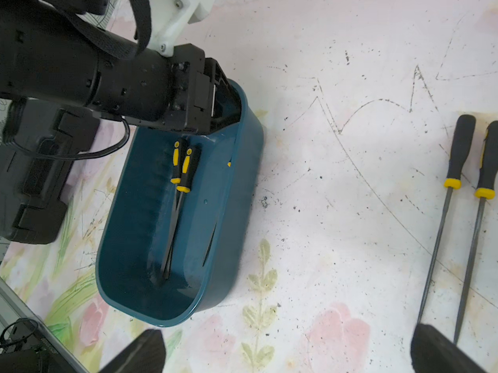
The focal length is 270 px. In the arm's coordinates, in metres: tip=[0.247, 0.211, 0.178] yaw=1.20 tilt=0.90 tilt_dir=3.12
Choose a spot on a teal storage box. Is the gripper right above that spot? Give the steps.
Teal storage box: pixel (187, 293)
Where the gripper would land: (358, 316)
Offset right in the image ~ -0.198 m
Offset up in the image ~ 0.018 m
Image right, in the arm's axes = (cos(yaw), sin(yaw)) = (cos(1.20), sin(1.20)) = (0.362, 0.932)
Image up, in the arm's axes = (-sin(yaw), cos(yaw)) = (-0.932, 0.362)
Move = offset right * image right + offset up * image up = -0.198 * (0.362, 0.932) + 0.018 * (-0.932, 0.362) = (-0.088, -0.178) m
Target = tip + move = (0.247, 0.211) + (-0.088, -0.178) = (0.159, 0.033) m
Distance to move = sqrt((-0.088)**2 + (-0.178)**2) = 0.199 m
Lined up (within 0.02 m)? 0.199 >= 0.02, so no
